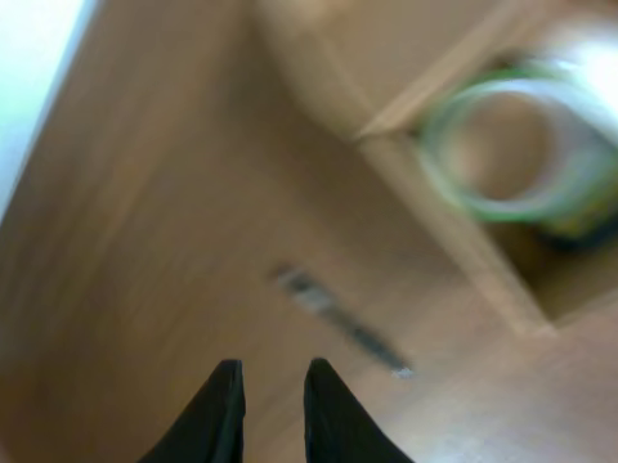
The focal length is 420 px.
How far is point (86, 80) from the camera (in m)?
0.422
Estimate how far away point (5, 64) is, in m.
0.389
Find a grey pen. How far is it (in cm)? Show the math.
Position in the image: (310, 295)
Opposite edges: (281, 271), (410, 376)
Span in the image = √((410 − 281)² + (376 − 271)²) = 166 px
True span ≈ 13.9 cm
Distance from the camera = focal length × true span / span in the image = 420 × 13.9 / 166 = 35.2 cm
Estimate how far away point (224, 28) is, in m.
0.354
